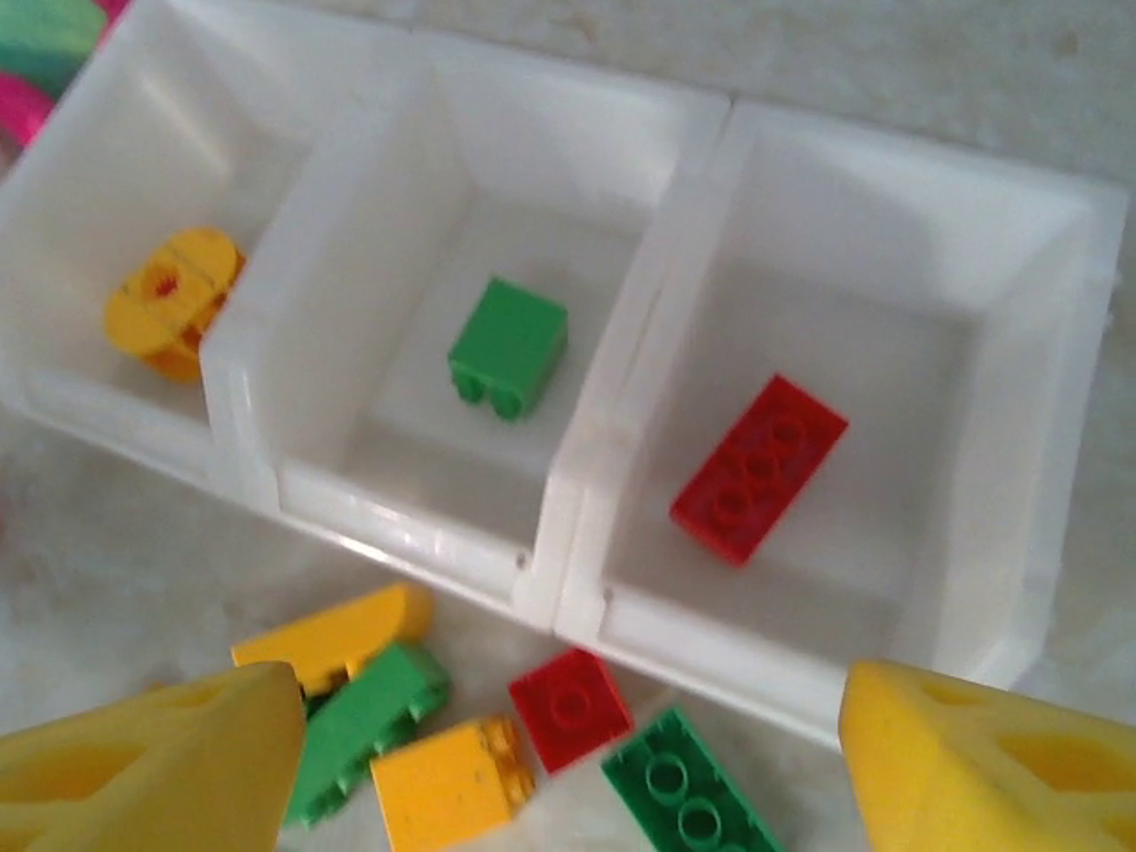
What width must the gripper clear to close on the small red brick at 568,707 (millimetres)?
33

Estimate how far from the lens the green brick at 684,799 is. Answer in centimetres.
21.9

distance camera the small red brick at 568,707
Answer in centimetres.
23.0

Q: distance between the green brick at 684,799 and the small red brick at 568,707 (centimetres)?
4.6

